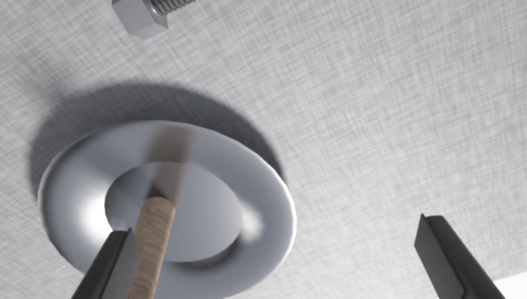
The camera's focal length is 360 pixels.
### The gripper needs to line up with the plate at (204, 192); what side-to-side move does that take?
4.5cm to the left

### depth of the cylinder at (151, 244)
22.4cm

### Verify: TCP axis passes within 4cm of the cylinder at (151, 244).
nope

